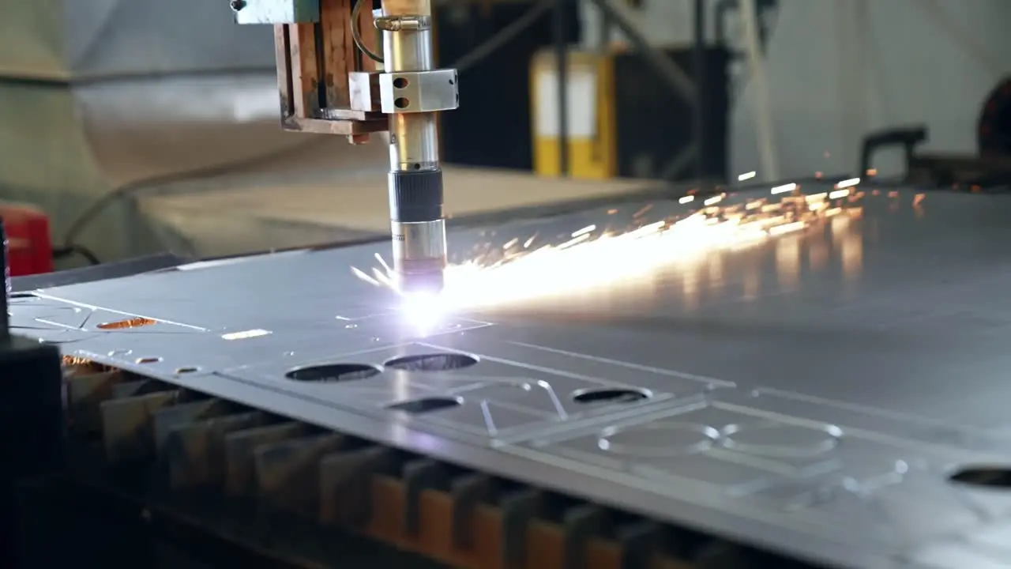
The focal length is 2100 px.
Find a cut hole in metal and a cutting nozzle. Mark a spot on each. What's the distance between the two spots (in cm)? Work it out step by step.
Cut hole in metal: pixel (332, 373), depth: about 202.7 cm
Cutting nozzle: pixel (418, 230), depth: about 222.2 cm
Difference across the image: about 16.0 cm
Depth difference = 222.2 - 202.7 = 19.5 cm
Distance = sqrt(difference across the image^2 + depth difference^2) = sqrt(16.0^2 + 19.5^2) = 25.2 cm
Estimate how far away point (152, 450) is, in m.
1.936
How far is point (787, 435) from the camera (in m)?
1.792
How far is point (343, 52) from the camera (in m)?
2.227
